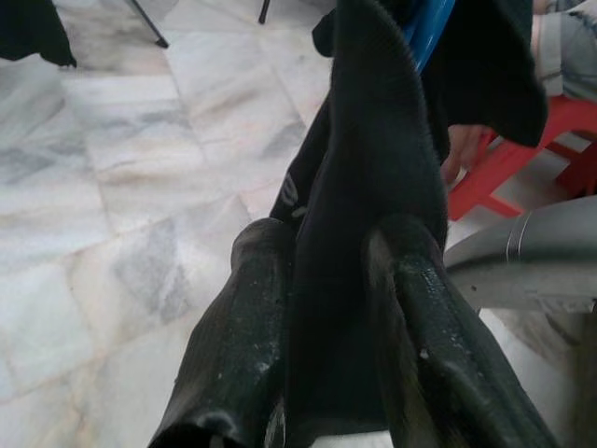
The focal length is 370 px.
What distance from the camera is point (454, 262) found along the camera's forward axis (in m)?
0.430

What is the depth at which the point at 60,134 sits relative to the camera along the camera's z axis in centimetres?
96.9

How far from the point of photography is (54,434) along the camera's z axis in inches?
26.31

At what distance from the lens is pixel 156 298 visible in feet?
2.656

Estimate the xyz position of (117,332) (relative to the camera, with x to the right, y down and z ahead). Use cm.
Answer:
(-36.7, 21.4, 76.3)

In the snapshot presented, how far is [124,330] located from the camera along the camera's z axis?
767 millimetres

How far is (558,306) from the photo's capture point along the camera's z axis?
13.93 inches

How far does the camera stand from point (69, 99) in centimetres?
102.9

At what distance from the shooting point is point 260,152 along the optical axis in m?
1.043

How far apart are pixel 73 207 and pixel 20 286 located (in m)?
0.202

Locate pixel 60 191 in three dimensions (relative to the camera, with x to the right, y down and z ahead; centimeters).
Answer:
(-56.6, -8.5, 89.2)

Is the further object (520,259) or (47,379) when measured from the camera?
(47,379)

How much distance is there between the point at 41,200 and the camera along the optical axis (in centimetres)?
87.7

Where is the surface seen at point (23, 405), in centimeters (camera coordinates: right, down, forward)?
(-49.4, 32.0, 67.9)

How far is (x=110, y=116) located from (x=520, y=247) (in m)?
1.032

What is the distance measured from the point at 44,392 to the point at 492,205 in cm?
104.5

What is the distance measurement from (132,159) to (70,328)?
0.434m

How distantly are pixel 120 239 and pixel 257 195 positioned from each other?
13.44 inches

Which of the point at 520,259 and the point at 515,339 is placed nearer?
the point at 520,259

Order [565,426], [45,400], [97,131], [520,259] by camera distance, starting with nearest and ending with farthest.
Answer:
[520,259]
[45,400]
[565,426]
[97,131]

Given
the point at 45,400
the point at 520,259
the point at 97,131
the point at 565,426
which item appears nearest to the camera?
the point at 520,259

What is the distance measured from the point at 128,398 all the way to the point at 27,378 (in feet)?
0.609

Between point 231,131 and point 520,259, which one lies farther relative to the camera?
point 231,131
